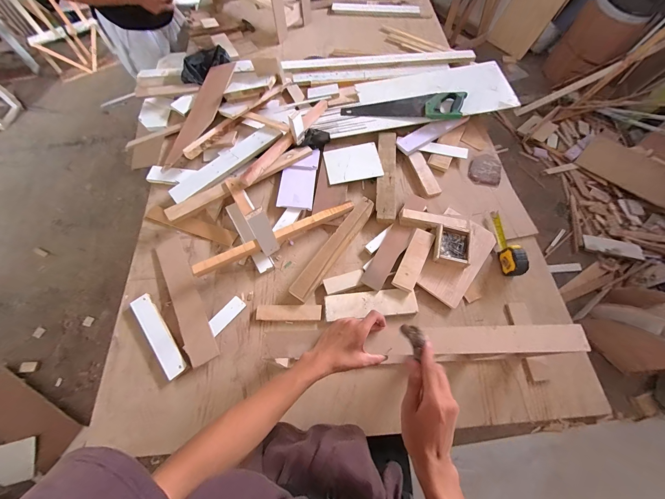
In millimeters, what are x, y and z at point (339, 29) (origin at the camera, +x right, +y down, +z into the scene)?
(36, -1100, 1399)

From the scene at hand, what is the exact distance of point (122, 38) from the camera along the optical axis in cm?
129.1

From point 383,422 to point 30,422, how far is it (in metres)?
1.71

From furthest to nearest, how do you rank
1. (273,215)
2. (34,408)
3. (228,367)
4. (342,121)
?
(34,408) > (342,121) > (273,215) > (228,367)

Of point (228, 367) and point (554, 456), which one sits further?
point (554, 456)

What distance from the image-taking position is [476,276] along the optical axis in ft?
2.58

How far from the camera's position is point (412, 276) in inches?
30.00

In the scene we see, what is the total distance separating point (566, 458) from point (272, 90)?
1879 mm

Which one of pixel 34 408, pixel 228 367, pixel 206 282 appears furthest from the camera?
pixel 34 408

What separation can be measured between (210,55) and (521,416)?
1617 mm

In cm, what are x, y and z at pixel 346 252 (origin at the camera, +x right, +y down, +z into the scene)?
(4.1, 0.9, 84.0)

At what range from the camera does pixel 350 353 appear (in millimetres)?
481

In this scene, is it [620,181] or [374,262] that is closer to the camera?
[374,262]

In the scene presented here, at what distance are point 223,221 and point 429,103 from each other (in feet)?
2.70

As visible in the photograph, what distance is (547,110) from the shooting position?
6.671 feet

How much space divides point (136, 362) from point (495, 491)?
131.9cm

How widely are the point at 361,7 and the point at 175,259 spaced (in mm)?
1564

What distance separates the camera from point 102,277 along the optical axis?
152.9 centimetres

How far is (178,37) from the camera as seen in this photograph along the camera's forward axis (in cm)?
142.2

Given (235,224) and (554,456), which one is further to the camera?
(554,456)

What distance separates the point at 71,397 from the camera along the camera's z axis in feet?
4.36

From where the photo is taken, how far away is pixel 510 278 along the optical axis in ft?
2.59

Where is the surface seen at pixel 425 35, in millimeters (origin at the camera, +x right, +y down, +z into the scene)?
(461, -1057, 1382)
